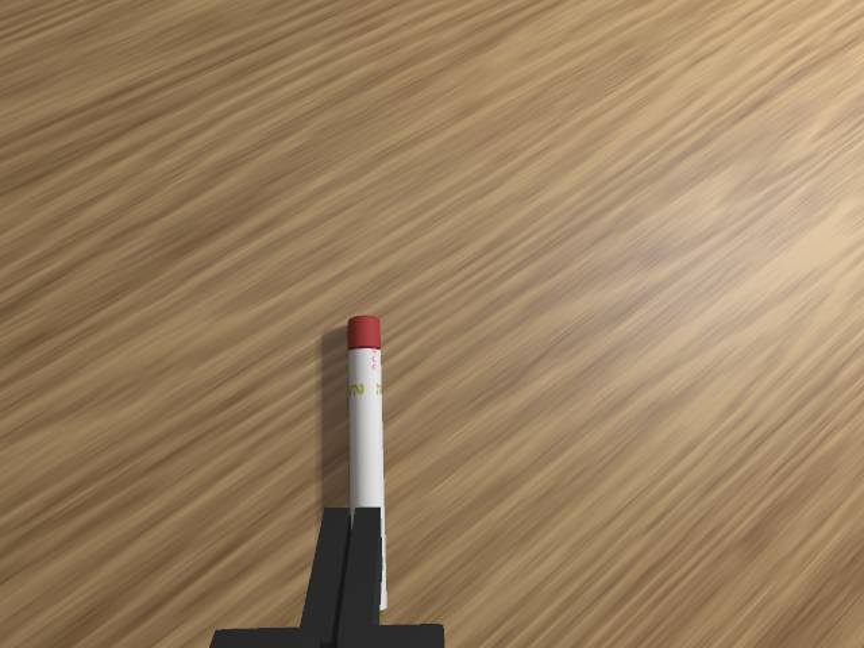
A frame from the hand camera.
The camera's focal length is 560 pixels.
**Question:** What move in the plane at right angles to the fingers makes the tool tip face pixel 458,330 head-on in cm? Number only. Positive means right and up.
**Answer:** 3.0, 0.1

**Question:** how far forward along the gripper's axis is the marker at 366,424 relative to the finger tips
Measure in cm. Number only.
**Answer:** 7.3

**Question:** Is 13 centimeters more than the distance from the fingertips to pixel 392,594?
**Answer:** yes

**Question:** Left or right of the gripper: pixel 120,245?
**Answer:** left

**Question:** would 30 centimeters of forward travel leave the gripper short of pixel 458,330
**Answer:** no

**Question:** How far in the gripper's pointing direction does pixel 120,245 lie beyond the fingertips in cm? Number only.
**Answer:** 11.0

